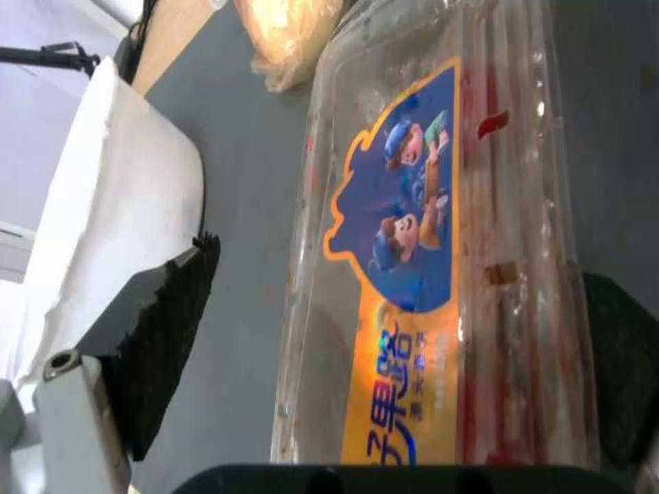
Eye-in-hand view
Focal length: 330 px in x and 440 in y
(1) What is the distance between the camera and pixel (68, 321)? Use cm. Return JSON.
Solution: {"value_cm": 22.7}
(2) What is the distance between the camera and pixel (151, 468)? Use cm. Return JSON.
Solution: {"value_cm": 28.7}
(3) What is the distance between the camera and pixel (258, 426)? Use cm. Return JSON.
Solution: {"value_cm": 20.7}
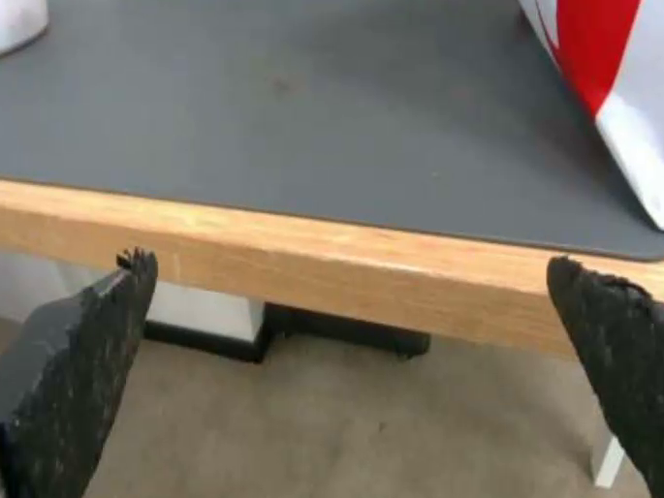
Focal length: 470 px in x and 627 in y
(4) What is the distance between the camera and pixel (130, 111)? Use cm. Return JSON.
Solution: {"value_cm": 31.8}
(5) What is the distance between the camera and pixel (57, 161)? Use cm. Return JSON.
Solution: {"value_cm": 27.5}
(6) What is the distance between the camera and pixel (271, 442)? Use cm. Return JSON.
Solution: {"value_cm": 110.4}
